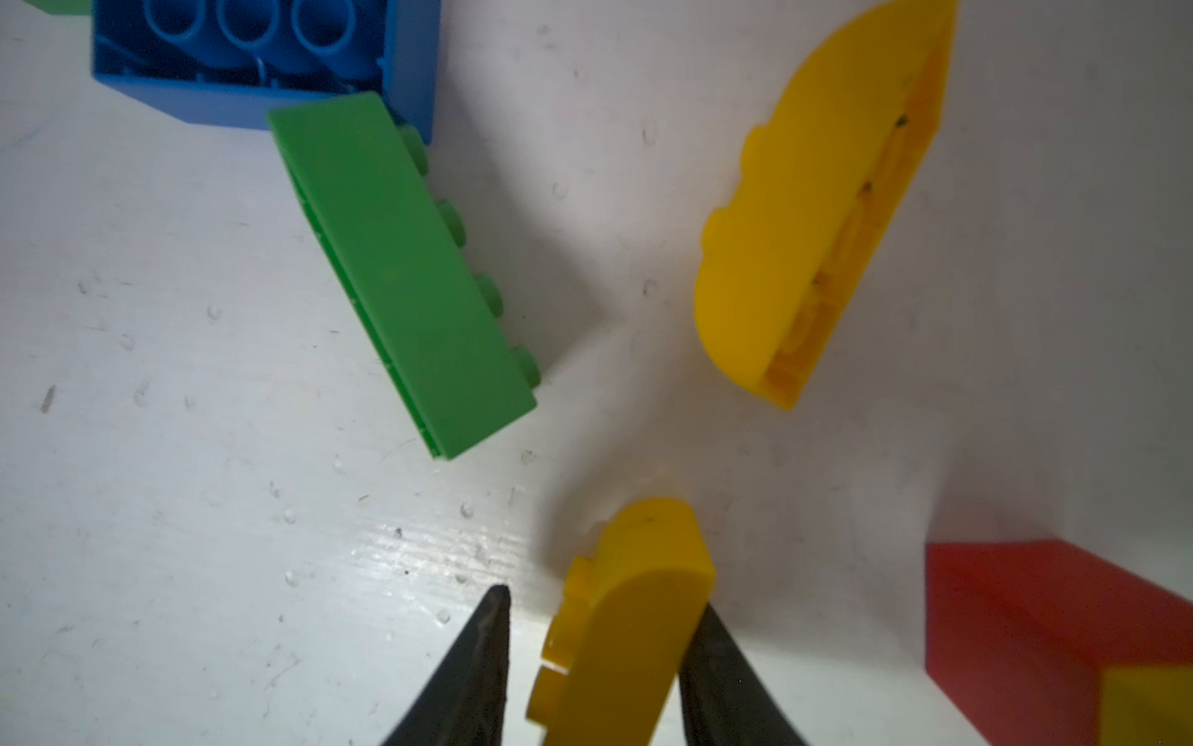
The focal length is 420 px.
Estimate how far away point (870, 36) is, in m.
0.07
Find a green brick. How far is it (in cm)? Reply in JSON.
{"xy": [391, 237], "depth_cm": 7.6}
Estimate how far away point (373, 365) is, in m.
0.11
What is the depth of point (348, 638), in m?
0.12
